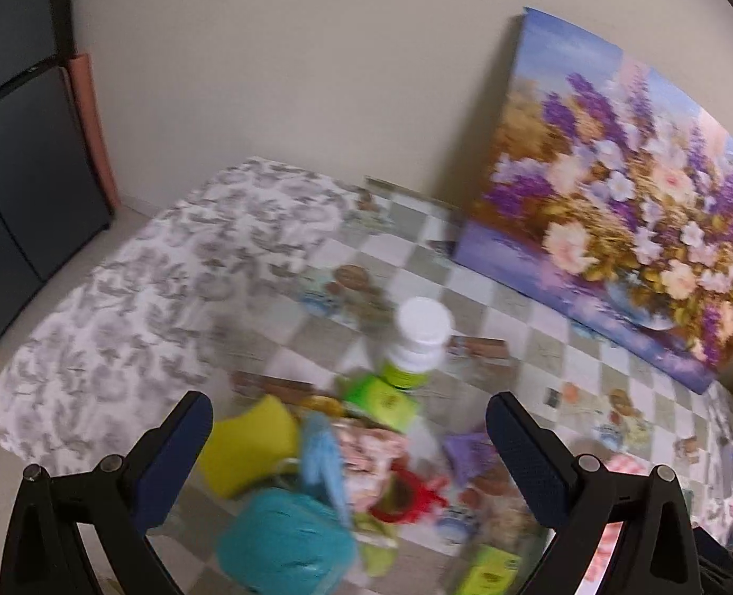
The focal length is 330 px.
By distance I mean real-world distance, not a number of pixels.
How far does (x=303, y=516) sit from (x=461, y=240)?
0.395 meters

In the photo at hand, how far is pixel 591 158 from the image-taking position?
12.38 inches

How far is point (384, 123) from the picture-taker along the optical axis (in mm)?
489

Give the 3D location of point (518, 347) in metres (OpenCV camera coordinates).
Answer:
(0.197, 0.064, 0.384)

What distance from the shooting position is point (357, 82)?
453 millimetres

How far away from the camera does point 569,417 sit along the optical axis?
324 millimetres

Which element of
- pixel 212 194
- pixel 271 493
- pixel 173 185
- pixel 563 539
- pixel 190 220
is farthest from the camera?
pixel 173 185

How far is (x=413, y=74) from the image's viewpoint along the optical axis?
40.9 cm

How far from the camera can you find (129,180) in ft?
3.254

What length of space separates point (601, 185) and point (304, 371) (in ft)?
1.434

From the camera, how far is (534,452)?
7.3 centimetres

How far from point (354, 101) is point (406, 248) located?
0.272m

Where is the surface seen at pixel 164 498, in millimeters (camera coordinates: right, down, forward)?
(-52, 53, 61)

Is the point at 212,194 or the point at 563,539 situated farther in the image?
the point at 212,194

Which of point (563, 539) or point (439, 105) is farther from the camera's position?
point (439, 105)

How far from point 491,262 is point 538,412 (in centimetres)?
21.8

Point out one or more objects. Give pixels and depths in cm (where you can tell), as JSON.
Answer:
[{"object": "light blue cloth", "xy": [322, 454], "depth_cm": 21.9}, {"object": "yellow sponge", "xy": [251, 446], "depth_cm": 25.1}, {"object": "pink patterned cloth", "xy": [373, 448], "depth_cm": 25.1}, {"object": "white-capped green bottle", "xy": [415, 348], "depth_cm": 26.5}, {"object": "large flower painting", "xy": [619, 192]}, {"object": "purple packet", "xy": [470, 454], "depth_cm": 27.1}]

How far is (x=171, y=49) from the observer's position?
0.515m
